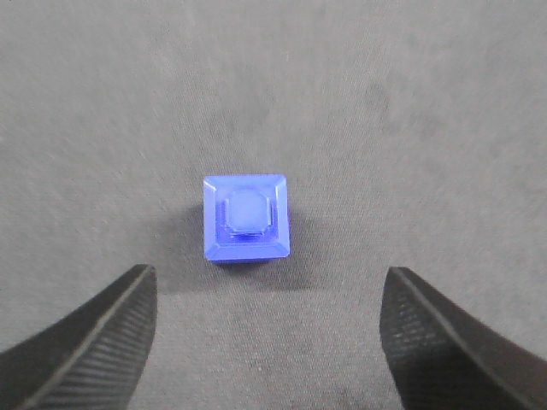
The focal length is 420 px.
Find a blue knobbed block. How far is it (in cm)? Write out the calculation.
Location: (245, 209)
Endpoints: (245, 175), (247, 261)
Size in the image = √((247 - 245)² + (261 - 175)²) = 86 px
Real size ≈ 4.6 cm
Distance = focal length · real size / size in the image = 420 · 4.6 / 86 = 22.5 cm
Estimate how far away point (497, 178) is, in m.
0.33
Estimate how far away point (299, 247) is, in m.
0.30
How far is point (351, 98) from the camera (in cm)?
32.9
